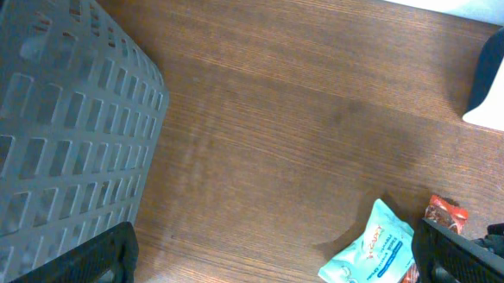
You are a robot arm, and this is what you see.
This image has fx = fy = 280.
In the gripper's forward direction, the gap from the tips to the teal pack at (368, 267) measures 6.5 in.
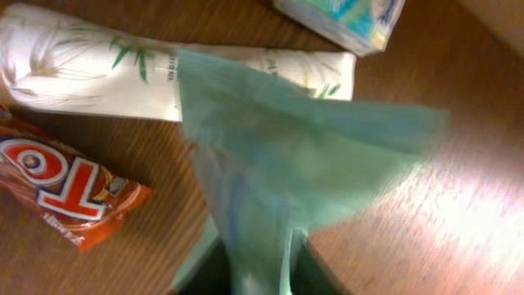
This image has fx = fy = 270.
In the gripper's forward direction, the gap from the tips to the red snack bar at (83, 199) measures 2.2 in.
